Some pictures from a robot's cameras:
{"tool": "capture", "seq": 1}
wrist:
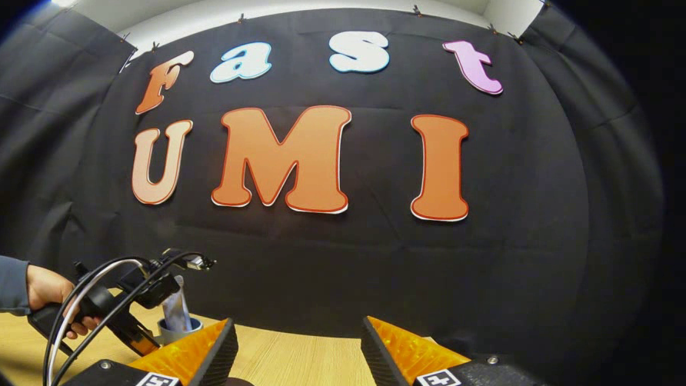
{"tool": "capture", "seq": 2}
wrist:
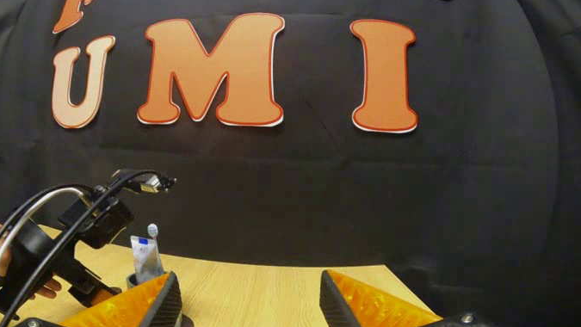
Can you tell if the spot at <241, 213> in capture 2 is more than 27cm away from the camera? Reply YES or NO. YES
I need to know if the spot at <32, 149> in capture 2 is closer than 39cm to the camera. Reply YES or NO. NO
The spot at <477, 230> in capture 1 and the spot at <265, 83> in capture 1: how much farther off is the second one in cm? Looks like 9.8cm.
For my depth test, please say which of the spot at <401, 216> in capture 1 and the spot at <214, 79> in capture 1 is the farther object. The spot at <214, 79> in capture 1.
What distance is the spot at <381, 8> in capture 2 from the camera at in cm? 52.1cm or so.
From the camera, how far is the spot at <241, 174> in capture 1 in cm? Close to 58.3cm.
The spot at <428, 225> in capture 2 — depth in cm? About 58.0cm.
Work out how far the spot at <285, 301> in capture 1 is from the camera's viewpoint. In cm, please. Close to 55.1cm.
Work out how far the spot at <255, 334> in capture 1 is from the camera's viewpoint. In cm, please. It's about 50.6cm away.
